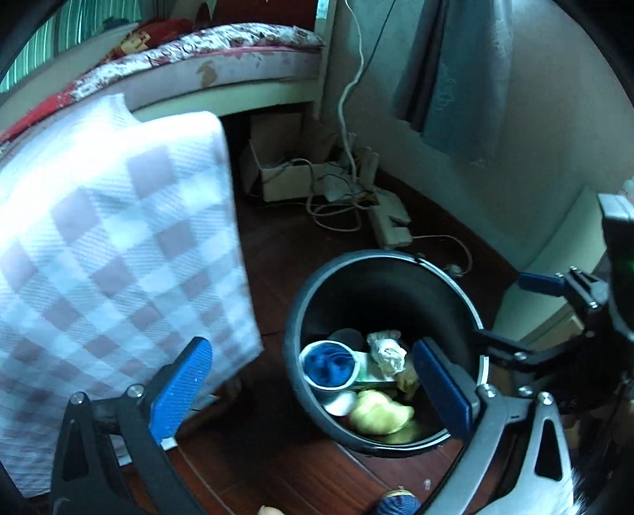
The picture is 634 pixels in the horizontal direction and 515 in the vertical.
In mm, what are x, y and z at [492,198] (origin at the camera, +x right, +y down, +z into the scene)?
(531, -208, 534)

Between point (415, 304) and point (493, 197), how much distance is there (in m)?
0.495

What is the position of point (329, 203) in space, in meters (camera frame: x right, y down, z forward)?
(0.061, -0.209, 0.739)

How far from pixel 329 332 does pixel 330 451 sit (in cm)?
22.3

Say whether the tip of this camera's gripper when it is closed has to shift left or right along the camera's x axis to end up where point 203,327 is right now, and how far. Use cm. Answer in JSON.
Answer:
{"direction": "left", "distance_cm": 6.1}

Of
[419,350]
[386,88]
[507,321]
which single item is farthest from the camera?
[386,88]

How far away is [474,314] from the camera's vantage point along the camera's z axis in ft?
0.825

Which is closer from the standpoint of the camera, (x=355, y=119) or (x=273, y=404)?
(x=273, y=404)

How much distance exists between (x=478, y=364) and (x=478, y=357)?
1.1cm

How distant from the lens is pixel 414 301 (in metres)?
0.337

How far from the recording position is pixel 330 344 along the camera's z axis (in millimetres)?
295

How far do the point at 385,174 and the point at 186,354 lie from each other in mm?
862

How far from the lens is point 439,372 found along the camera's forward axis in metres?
0.080

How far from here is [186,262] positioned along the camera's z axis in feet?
0.299

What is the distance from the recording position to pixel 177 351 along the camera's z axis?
122mm

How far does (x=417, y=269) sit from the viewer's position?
30.2cm

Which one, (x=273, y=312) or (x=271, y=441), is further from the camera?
(x=273, y=312)

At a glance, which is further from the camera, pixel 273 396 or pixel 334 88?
pixel 334 88

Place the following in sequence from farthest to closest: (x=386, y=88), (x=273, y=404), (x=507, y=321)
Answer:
(x=386, y=88) → (x=507, y=321) → (x=273, y=404)

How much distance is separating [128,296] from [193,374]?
4.3 centimetres

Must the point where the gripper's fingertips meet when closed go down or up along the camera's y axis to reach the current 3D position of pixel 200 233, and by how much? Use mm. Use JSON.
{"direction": "up", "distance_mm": 49}

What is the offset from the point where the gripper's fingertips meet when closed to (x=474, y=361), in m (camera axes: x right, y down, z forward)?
(0.200, 0.077, 0.099)

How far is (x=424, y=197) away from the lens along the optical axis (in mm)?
716

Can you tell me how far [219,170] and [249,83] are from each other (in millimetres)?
722

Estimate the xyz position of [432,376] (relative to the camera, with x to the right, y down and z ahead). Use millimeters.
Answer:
(51, 45, 85)

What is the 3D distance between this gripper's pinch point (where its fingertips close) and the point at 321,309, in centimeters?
19.9

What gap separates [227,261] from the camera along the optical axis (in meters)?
0.110
